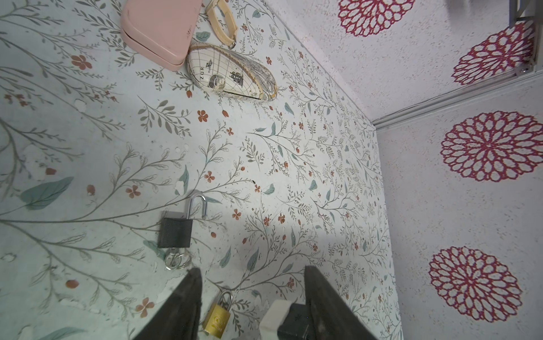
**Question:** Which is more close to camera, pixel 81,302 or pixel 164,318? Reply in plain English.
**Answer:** Between pixel 164,318 and pixel 81,302, the nearer to the camera turns out to be pixel 164,318.

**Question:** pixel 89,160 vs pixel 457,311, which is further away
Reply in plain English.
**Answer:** Of pixel 89,160 and pixel 457,311, the more distant from the viewpoint is pixel 457,311.

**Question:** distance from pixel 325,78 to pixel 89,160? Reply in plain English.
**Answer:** The Euclidean distance from pixel 325,78 to pixel 89,160 measures 57.9 centimeters.

